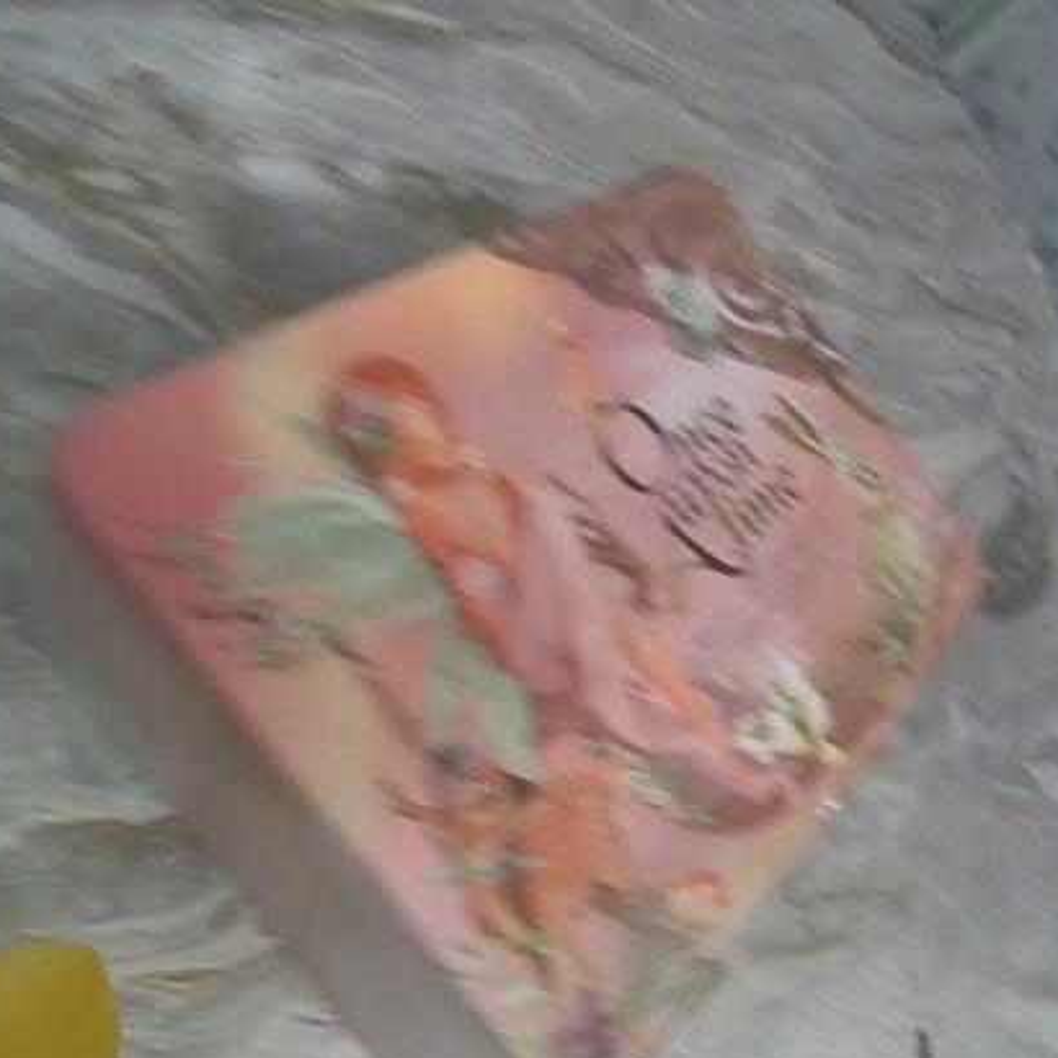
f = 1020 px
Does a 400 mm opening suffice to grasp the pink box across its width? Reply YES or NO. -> YES
